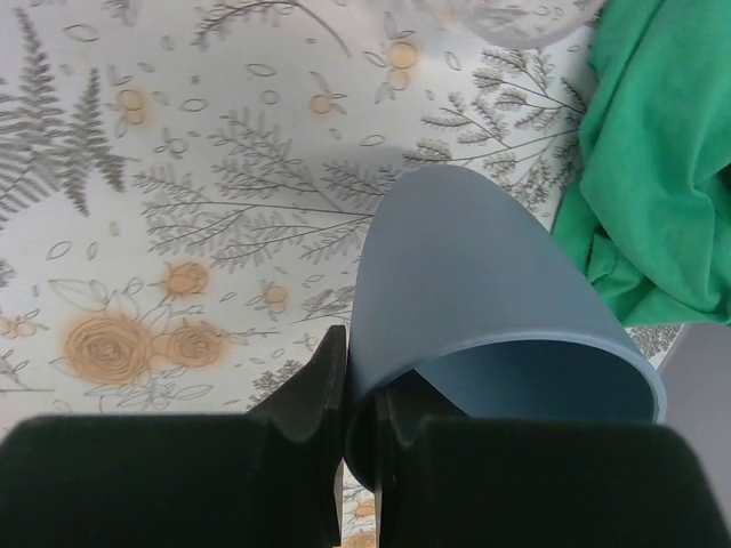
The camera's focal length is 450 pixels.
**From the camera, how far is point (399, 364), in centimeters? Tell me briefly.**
Point (399, 364) is at a depth of 9.2 cm.

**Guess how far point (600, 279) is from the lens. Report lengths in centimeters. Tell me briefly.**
Point (600, 279) appears at a camera distance of 24.9 cm.

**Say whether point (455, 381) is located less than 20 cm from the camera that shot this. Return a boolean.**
True

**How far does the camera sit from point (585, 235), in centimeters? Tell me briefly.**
The distance from the camera to point (585, 235) is 24.7 cm.

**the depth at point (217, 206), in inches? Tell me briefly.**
From the viewpoint of this photo, point (217, 206) is 8.2 in away.

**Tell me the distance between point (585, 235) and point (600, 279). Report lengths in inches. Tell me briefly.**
Straight-line distance, point (585, 235) to point (600, 279): 1.0 in.

